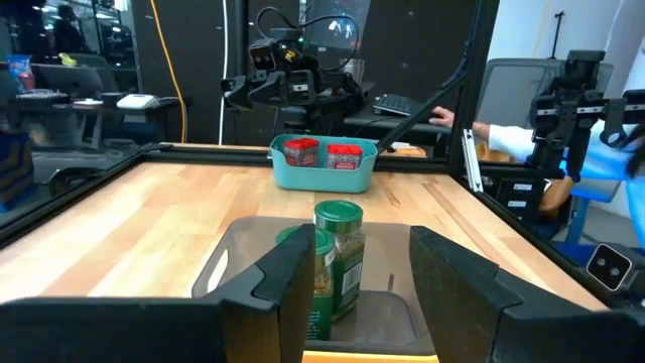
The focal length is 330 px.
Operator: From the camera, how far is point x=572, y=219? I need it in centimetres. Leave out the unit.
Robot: 118.0
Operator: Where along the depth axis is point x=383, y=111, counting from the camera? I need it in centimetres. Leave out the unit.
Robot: 112.9
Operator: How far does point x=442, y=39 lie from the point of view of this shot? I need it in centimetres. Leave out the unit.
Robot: 239.7
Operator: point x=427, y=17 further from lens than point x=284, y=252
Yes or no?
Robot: yes
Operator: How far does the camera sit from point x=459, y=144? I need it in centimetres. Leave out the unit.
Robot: 75.8
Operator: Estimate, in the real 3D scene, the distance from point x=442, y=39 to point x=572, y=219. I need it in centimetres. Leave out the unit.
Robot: 170.9
